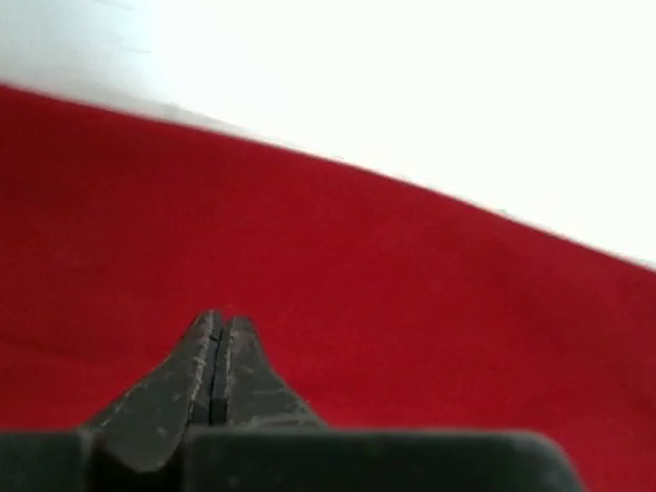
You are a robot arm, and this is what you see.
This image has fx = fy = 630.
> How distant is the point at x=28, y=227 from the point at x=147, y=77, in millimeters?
63 mm
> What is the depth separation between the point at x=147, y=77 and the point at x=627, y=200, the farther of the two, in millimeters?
52 mm
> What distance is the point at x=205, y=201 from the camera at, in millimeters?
210 mm
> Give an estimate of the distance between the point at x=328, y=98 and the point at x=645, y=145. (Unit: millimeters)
117 mm
